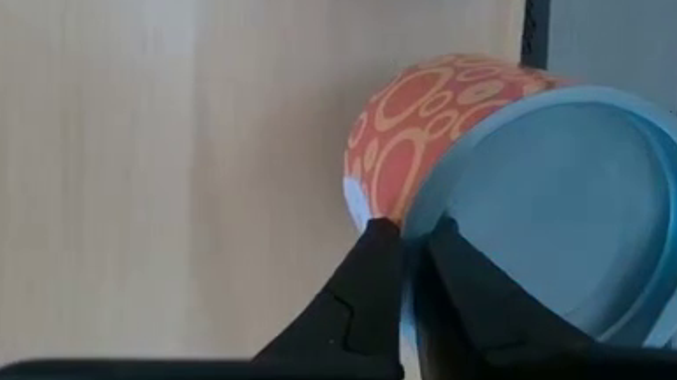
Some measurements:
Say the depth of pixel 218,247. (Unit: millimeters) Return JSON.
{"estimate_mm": 167}
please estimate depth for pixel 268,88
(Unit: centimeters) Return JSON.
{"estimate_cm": 16.4}
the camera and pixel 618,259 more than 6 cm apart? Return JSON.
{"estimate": true}
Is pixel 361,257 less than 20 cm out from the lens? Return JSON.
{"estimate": true}
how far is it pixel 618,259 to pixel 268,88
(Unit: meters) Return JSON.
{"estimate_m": 0.101}
